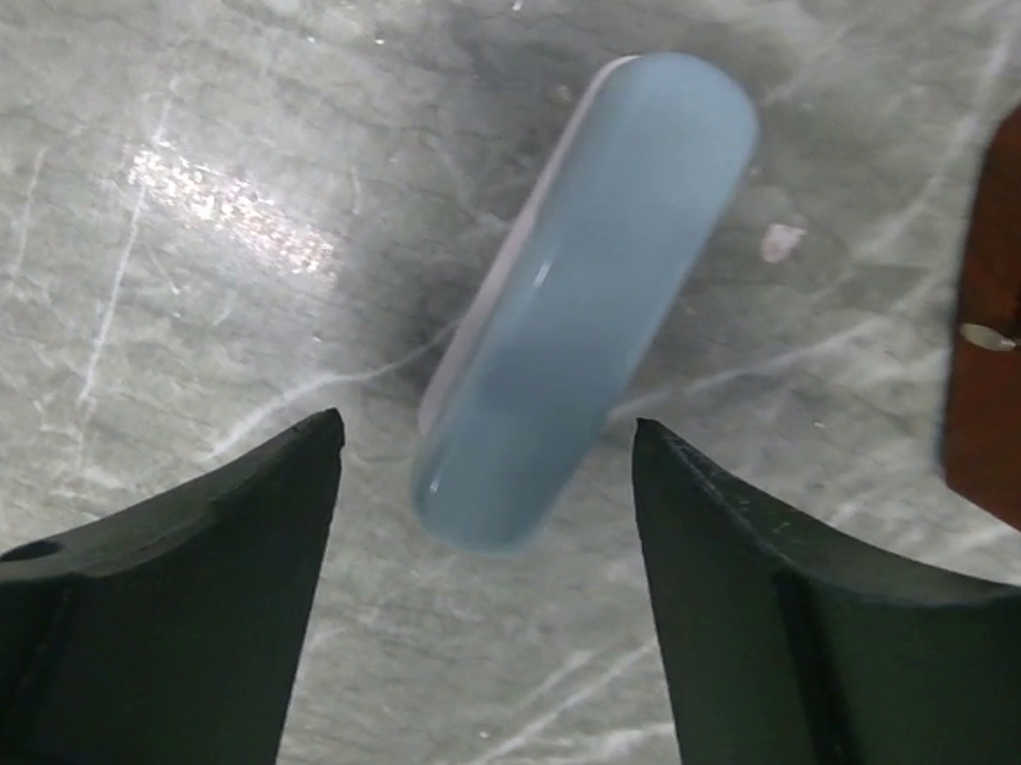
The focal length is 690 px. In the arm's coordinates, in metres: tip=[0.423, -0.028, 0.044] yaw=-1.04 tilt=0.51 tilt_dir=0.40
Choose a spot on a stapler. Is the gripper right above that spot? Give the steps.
Stapler: at (586, 300)
Where the gripper would land: (486, 429)
Gap right in the picture ≈ 0.018 m
Gap up in the picture ≈ 0.032 m
Picture right, in the arm's axes = (cos(yaw), sin(yaw)) = (cos(-1.04), sin(-1.04)) = (0.506, -0.862)
Picture up, in the arm's axes = (-sin(yaw), cos(yaw)) = (0.862, 0.506)
Move = gap right × picture right + gap up × picture up = 0.018 × (0.506, -0.862) + 0.032 × (0.862, 0.506) = (0.037, 0.001) m
Target = tip + move = (0.423, -0.028) + (0.037, 0.001) = (0.460, -0.027) m
Distance to move = √(0.037² + 0.001²) = 0.037 m
Lined up (within 0.02 m)? 0.037 ≥ 0.02, so no
